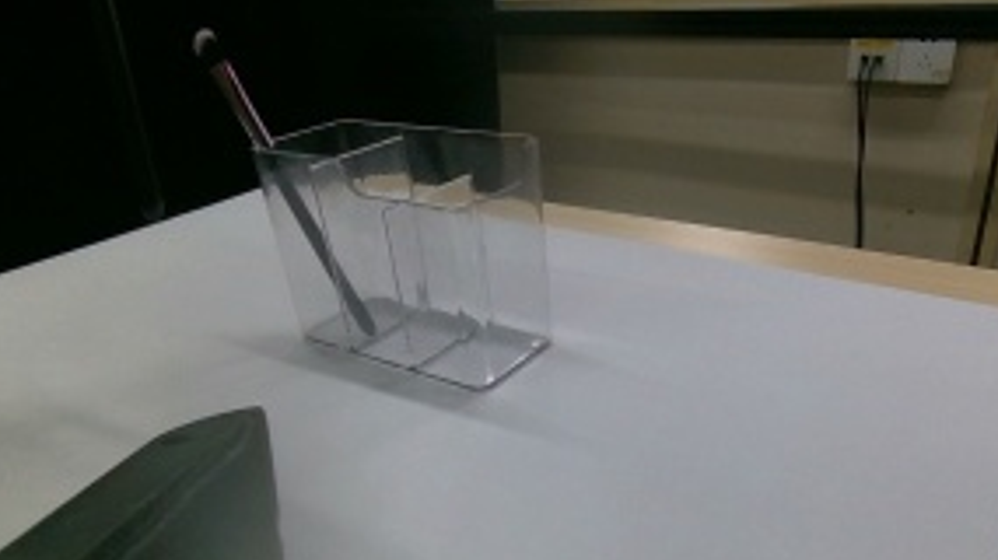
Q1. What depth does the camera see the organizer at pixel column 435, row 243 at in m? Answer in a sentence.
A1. By my estimate, the organizer at pixel column 435, row 243 is 0.31 metres from the camera.

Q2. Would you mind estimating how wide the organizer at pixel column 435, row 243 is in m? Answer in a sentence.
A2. The real-world width of the organizer at pixel column 435, row 243 is close to 0.13 metres.

